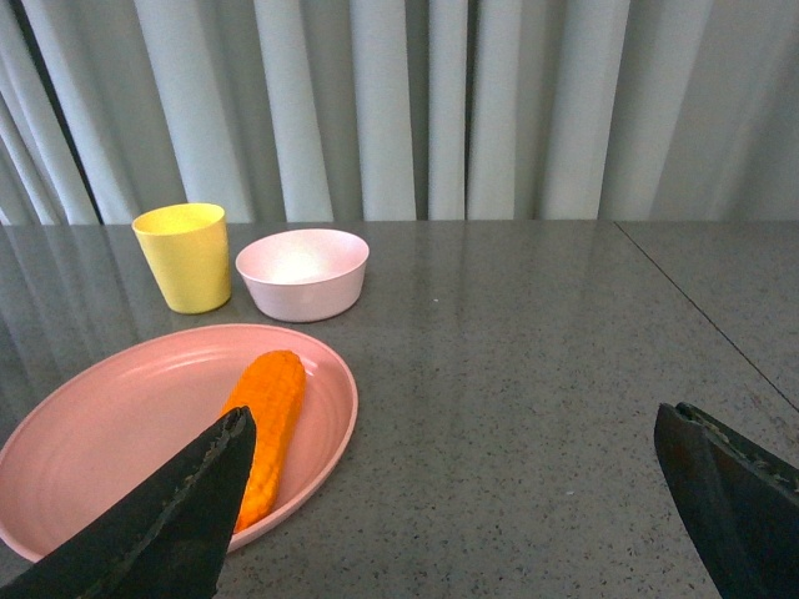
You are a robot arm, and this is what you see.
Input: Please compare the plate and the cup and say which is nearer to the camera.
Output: The plate.
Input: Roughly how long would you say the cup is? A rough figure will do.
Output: Approx. 10 centimetres.
